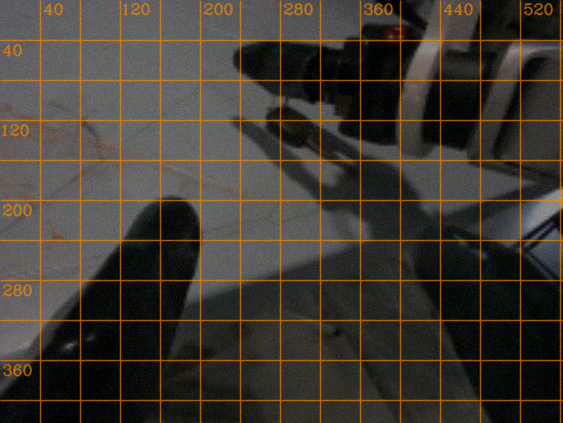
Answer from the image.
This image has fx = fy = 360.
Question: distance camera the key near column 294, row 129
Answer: Around 9.8 in

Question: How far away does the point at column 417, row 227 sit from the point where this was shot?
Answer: Around 9.0 in

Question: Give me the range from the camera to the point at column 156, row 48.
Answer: Around 11.3 in

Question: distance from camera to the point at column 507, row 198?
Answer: Around 11.9 in

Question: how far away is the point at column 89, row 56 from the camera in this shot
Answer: Around 9.8 in

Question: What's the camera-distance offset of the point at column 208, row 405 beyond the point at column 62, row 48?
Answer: Around 21.3 in

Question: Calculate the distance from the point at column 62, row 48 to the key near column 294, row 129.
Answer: Around 6.7 in

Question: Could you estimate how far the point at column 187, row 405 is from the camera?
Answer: Around 30.6 in

